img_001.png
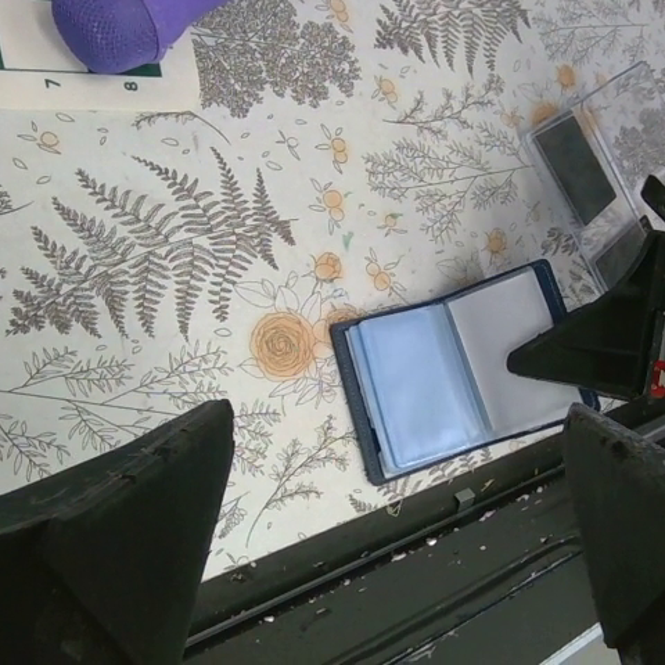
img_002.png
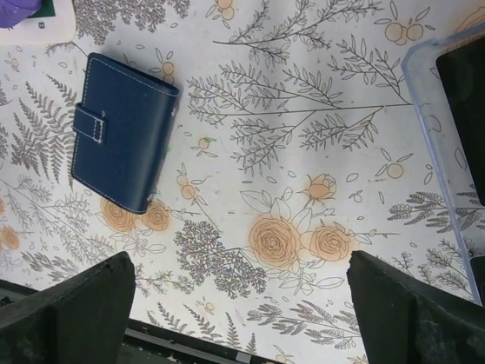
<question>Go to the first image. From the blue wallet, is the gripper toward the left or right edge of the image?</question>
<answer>left</answer>
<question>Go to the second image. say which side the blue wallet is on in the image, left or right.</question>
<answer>left</answer>
